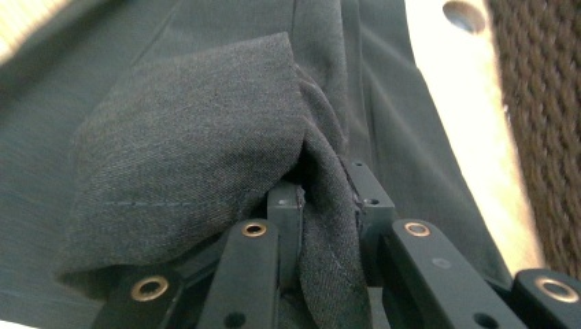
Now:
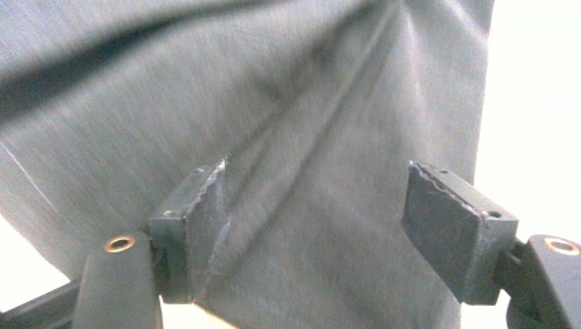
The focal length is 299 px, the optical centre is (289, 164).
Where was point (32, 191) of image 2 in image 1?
out of view
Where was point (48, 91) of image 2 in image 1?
out of view
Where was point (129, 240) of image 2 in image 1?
on the gripper
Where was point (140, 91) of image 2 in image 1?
out of view
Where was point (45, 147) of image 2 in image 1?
out of view
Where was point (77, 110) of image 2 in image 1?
out of view
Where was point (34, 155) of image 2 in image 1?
out of view
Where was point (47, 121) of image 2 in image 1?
out of view
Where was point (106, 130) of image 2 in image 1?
out of view
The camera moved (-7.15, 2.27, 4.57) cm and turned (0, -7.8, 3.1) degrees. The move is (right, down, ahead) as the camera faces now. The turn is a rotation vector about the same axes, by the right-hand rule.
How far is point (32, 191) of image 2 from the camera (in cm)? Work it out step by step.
In image 1: out of view, so can't triangulate
Estimated depth ~ 12.2 cm
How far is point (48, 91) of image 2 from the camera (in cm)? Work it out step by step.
In image 1: out of view, so can't triangulate
Estimated depth ~ 13.8 cm
